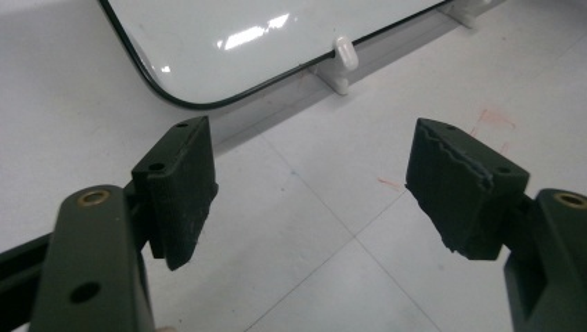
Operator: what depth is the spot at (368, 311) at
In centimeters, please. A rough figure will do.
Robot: 14
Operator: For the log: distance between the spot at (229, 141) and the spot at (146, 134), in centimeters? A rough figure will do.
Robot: 5
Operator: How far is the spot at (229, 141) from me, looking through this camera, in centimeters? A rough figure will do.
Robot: 19
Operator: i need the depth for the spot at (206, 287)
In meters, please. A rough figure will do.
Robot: 0.14
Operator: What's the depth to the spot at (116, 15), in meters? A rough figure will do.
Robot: 0.14
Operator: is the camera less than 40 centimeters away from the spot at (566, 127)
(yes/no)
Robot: yes
